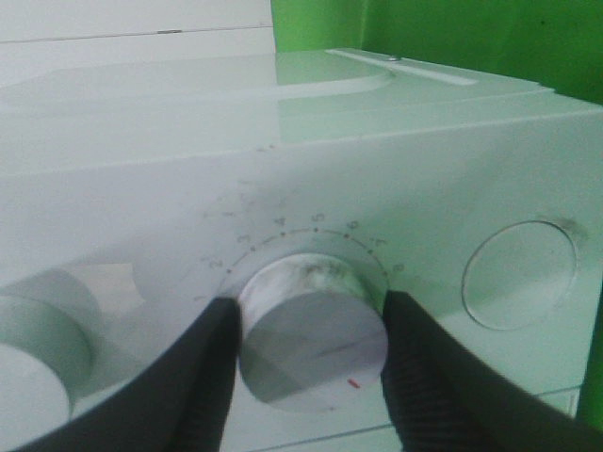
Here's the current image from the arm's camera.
Operator: Would the round button near (518, 273) make it through a 90 mm-wide passage?
Robot: Yep
Operator: What's the z-distance of the round button near (518, 273) from the camera?
Robot: Depth: 135 mm.
